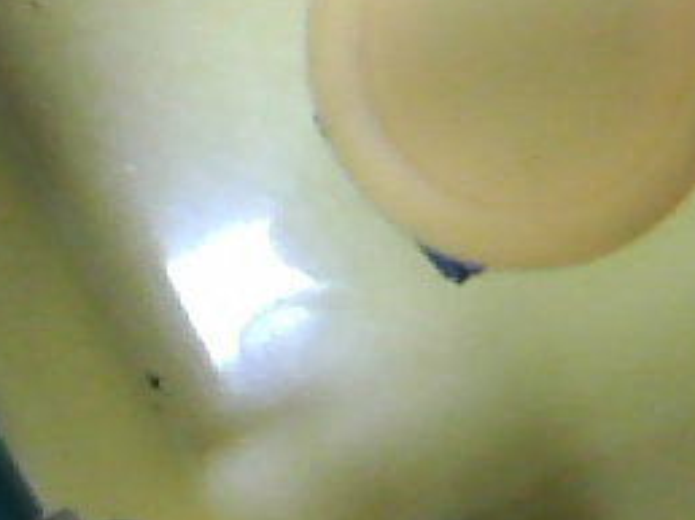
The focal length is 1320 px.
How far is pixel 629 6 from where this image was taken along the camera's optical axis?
0.118 metres

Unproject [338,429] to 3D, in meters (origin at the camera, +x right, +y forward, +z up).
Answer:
(-0.001, 0.195, -0.025)

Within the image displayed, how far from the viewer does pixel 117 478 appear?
184 millimetres

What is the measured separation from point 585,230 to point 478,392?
78 millimetres

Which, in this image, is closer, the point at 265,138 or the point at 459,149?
the point at 459,149

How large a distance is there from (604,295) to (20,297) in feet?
0.267

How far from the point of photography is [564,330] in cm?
19.3

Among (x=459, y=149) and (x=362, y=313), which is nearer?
(x=459, y=149)

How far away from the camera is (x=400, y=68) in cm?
11.9

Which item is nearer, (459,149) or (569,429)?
(459,149)

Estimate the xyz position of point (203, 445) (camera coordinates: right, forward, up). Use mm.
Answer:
(-21, 196, -27)

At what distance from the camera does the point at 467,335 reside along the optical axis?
7.64 inches

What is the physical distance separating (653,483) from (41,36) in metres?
0.110

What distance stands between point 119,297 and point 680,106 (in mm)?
101

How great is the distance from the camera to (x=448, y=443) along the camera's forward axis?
7.65 inches

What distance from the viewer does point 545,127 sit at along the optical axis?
11.9 cm

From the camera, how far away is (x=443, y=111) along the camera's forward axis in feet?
0.391

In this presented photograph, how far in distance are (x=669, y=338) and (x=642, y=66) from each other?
8.2cm

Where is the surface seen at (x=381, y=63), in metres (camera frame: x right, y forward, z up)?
(0.003, 0.119, 0.018)

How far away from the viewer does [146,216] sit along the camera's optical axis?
0.196 metres
